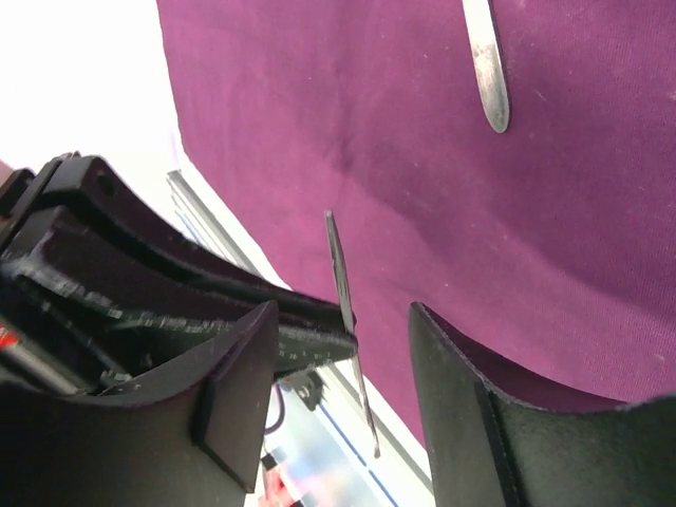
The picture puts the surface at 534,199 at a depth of 15.7 cm.
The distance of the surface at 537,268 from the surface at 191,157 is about 43.6 cm.
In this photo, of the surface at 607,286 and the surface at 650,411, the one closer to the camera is the surface at 650,411.
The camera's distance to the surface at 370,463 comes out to 42.5 cm.
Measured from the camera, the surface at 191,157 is 49.4 cm away.
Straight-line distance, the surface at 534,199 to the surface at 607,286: 4.1 cm.
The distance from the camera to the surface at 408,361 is 28.0 cm.
